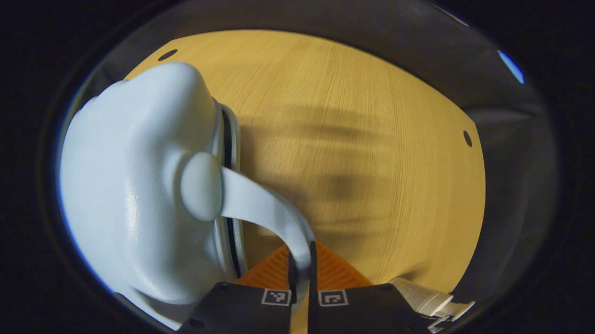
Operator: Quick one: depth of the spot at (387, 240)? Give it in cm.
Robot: 22.1 centimetres
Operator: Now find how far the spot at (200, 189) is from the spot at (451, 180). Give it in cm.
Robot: 45.8 centimetres
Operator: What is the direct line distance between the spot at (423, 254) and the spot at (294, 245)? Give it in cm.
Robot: 31.3 centimetres
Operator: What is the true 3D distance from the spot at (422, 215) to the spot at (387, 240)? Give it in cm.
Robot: 9.6 centimetres
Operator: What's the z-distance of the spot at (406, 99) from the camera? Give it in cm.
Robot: 29.3 centimetres
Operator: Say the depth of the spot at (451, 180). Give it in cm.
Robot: 27.0 centimetres
